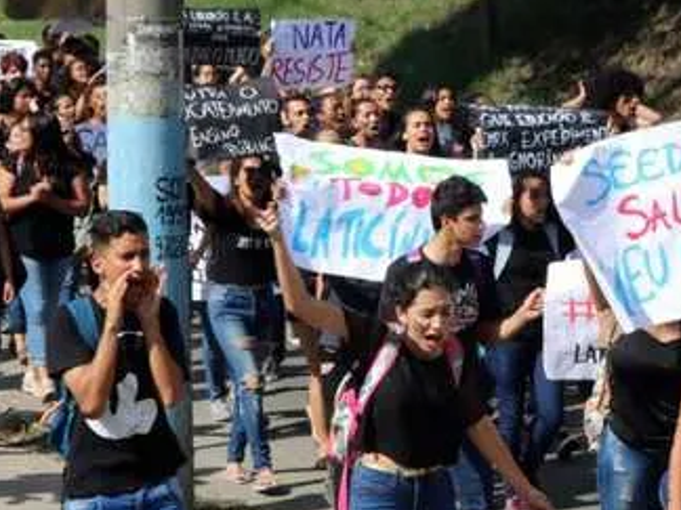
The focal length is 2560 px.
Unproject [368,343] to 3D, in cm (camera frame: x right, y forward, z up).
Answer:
(9, 797, -27)

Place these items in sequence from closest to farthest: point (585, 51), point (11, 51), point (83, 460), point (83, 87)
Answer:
point (83, 460) < point (83, 87) < point (11, 51) < point (585, 51)

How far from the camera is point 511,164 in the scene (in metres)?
12.3

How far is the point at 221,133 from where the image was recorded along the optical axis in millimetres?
12089

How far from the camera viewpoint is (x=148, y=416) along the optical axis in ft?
24.0

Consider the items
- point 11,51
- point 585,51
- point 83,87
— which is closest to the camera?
point 83,87

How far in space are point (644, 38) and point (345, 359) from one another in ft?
60.8

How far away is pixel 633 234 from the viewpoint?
901 cm

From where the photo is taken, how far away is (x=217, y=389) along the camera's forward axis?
1381cm

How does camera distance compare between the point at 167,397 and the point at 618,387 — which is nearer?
the point at 167,397

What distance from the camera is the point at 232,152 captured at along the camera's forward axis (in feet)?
39.9

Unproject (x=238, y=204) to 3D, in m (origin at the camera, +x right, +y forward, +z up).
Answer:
(-0.48, 11.99, 0.24)

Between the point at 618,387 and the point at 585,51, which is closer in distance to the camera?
the point at 618,387

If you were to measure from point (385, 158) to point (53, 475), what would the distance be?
8.77ft

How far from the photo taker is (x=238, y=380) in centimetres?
1188

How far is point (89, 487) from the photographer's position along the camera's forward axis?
725 cm

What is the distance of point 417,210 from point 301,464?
2399 mm

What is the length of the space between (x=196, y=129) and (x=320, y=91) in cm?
602

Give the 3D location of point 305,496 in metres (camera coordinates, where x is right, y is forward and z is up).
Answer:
(-0.16, 11.90, -1.12)

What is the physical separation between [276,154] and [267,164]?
0.49 feet

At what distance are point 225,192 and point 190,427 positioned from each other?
1.94 meters

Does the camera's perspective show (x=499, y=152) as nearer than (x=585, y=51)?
Yes

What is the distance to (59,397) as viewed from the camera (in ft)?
24.7
